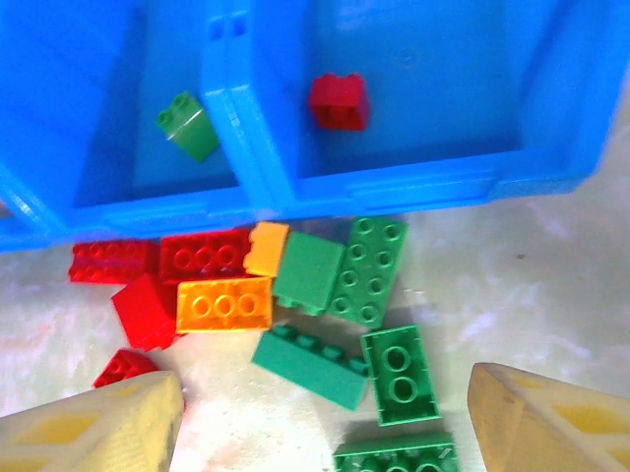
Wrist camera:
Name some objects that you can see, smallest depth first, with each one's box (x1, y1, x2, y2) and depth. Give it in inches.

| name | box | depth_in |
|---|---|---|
| green toy brick | [361, 324, 440, 426] | 8.2 |
| green toy brick | [252, 325, 368, 410] | 8.2 |
| green toy brick | [273, 231, 345, 316] | 8.6 |
| green toy brick | [328, 217, 407, 328] | 8.7 |
| orange toy brick | [244, 221, 290, 277] | 9.0 |
| red toy brick | [308, 73, 369, 131] | 9.2 |
| orange toy brick | [177, 277, 272, 332] | 9.3 |
| blue plastic bin | [0, 0, 630, 250] | 9.5 |
| red toy brick | [112, 274, 181, 351] | 9.5 |
| red toy brick | [159, 229, 251, 284] | 9.9 |
| red toy brick | [93, 349, 159, 388] | 9.9 |
| green toy brick | [157, 91, 219, 162] | 10.4 |
| red toy brick | [69, 240, 159, 284] | 10.5 |

